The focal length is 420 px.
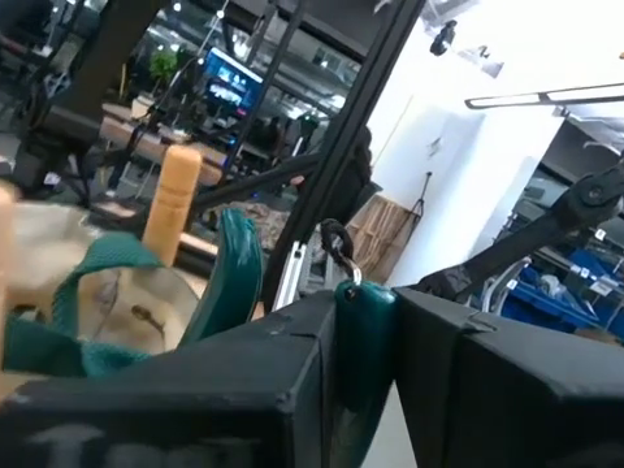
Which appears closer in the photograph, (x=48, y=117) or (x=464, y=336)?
(x=464, y=336)

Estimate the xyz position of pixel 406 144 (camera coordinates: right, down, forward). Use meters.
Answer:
(1.080, -1.019, 4.819)

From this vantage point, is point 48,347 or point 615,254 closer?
point 48,347

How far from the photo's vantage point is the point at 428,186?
4.86 metres

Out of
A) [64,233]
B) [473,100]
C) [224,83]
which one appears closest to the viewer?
[64,233]

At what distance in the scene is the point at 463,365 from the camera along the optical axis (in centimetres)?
6.5

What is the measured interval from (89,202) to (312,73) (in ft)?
15.04

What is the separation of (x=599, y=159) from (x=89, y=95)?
5.74 meters

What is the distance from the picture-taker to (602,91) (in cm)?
277.8

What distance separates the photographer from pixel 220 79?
330.8cm

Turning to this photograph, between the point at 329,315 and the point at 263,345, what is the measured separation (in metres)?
0.03

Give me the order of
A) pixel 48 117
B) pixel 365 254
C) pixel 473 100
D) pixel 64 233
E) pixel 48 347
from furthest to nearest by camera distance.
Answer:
pixel 365 254, pixel 473 100, pixel 48 117, pixel 64 233, pixel 48 347

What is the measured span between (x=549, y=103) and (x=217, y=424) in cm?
394.4

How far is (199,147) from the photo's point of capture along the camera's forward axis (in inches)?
79.12

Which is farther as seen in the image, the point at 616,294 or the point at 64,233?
the point at 616,294

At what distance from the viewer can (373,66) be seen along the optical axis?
594mm

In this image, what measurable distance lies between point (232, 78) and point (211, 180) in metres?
1.80

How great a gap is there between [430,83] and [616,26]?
1949 mm

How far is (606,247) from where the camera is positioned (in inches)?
180.79

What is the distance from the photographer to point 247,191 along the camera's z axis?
612 mm

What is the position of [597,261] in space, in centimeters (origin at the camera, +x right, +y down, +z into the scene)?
(314.9, 30.7, 456.1)

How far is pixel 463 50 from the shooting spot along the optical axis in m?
4.57

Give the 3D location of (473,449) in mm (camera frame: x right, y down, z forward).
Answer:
(24, 32, 61)
